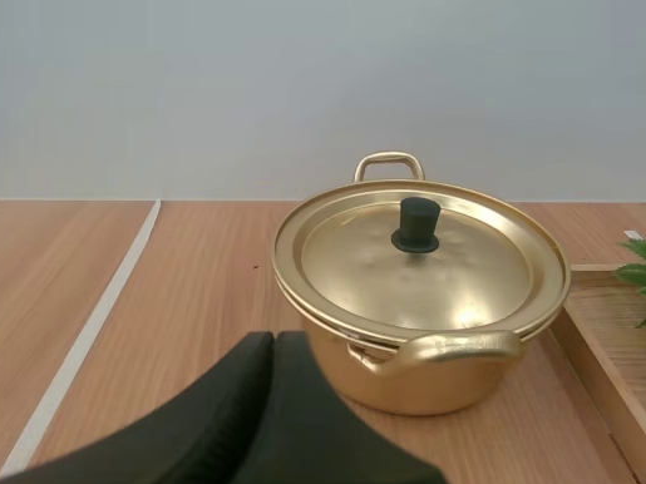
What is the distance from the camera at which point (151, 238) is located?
437 mm

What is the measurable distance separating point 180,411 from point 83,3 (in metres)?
0.427

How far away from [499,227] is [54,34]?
0.393 m

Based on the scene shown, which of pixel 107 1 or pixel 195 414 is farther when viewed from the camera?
pixel 107 1

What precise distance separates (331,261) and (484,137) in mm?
264

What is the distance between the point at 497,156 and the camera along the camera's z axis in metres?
0.477

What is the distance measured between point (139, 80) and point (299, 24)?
0.151 metres

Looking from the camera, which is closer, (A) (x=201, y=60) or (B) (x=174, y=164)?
(A) (x=201, y=60)

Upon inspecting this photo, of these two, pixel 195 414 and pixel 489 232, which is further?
pixel 489 232

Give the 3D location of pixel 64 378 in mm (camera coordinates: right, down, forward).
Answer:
(-156, 82, 295)

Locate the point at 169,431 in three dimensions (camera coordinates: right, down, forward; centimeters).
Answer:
(-2.3, 2.8, 7.3)

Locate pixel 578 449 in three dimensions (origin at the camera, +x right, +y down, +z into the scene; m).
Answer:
(0.137, 0.111, 0.255)

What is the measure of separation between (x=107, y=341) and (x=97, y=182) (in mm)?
227

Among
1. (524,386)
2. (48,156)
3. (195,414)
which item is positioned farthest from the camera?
(48,156)

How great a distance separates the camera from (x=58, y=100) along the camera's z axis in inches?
17.60

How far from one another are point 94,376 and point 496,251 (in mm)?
253

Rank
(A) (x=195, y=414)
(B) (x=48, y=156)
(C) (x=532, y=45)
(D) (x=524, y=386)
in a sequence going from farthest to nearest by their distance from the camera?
1. (B) (x=48, y=156)
2. (C) (x=532, y=45)
3. (D) (x=524, y=386)
4. (A) (x=195, y=414)

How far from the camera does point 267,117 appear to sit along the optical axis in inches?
17.93

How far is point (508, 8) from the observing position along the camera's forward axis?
404 mm

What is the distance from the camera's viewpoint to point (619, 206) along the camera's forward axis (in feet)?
1.628

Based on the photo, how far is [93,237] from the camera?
0.438 meters

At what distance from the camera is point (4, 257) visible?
0.409 metres

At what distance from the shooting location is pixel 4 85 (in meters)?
0.439
